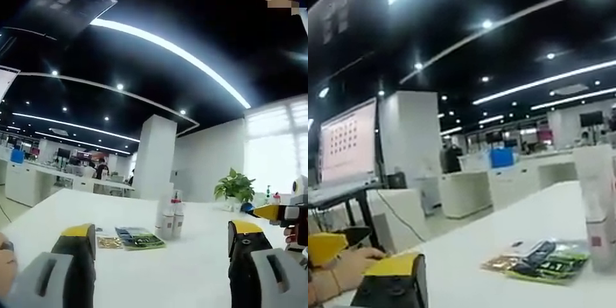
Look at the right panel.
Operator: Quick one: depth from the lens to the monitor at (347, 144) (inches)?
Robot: 30.8 inches.
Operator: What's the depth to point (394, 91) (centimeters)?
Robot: 508.5 centimeters.
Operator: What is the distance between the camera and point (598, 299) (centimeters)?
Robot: 23.6 centimeters.
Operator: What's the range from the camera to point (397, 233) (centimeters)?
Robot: 203.1 centimeters.
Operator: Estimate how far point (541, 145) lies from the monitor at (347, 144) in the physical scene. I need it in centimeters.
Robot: 469.4 centimeters.
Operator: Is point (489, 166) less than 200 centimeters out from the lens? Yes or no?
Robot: No.
